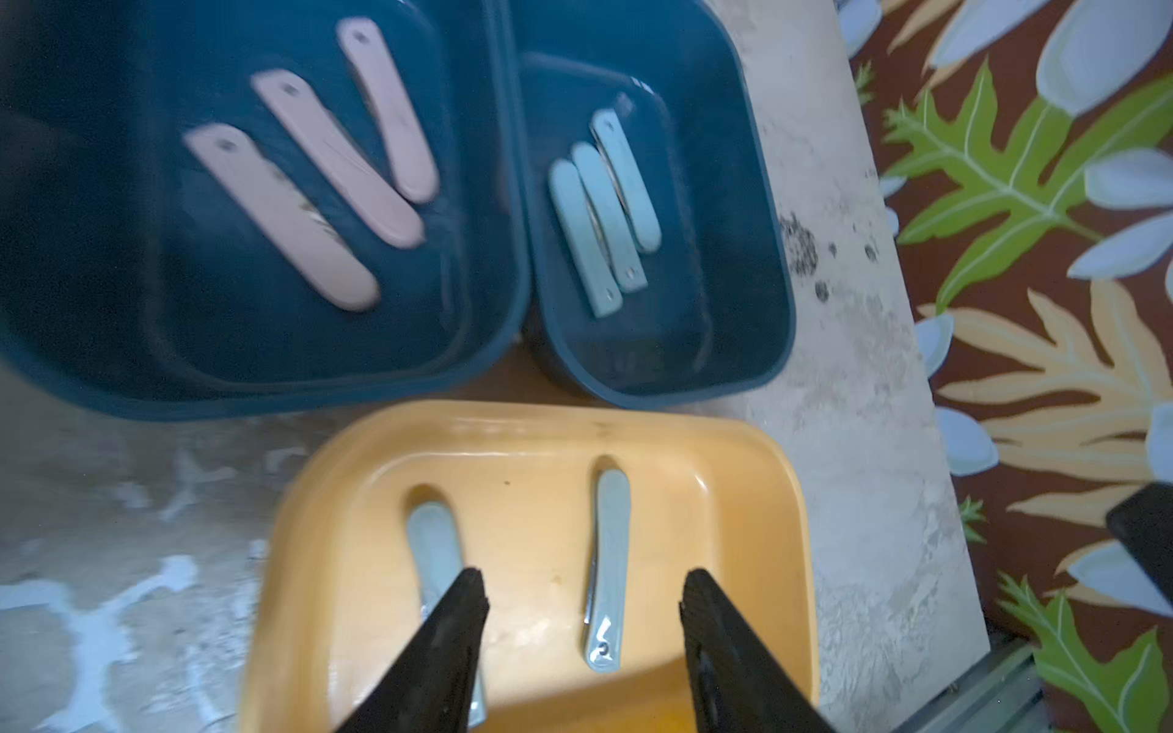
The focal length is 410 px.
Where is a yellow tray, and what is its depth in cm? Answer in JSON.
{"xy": [507, 462], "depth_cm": 22.4}
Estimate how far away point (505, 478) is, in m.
0.222
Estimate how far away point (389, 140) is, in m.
0.219
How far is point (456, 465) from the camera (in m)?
0.213
